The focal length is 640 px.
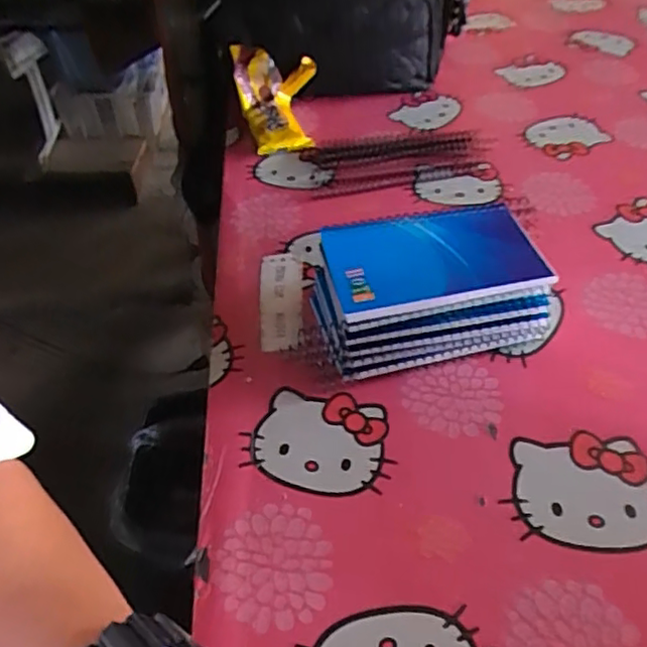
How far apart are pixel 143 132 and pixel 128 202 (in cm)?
24.2

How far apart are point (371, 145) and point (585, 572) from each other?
413 mm

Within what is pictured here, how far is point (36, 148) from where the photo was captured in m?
2.066

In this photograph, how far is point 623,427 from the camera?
0.382 m

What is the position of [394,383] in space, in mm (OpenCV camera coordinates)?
(46, 39, 417)

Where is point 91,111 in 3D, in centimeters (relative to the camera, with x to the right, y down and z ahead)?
(-75.3, -68.8, 207.5)

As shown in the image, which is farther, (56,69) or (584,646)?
(56,69)

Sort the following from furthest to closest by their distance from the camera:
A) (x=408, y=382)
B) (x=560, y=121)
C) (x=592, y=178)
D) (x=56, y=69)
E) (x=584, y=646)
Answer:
1. (x=56, y=69)
2. (x=560, y=121)
3. (x=592, y=178)
4. (x=408, y=382)
5. (x=584, y=646)

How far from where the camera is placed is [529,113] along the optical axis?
0.664m

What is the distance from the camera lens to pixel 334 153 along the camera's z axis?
618 mm

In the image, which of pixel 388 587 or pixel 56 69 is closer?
pixel 388 587

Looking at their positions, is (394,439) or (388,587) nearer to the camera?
(388,587)

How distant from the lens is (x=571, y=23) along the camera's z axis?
0.947 metres

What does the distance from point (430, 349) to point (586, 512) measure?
128 millimetres

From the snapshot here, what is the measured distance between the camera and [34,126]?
203.2 cm

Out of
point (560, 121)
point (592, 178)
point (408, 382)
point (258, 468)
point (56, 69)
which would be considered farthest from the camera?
point (56, 69)

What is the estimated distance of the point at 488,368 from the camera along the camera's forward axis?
1.392 ft

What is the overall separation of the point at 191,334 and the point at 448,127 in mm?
1147

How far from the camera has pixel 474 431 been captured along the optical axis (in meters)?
0.390

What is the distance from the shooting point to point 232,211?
570 millimetres

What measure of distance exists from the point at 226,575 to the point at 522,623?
14.9cm

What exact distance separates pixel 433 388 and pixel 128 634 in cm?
24.6

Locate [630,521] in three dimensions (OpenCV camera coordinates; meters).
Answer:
(0.164, 0.106, 0.341)
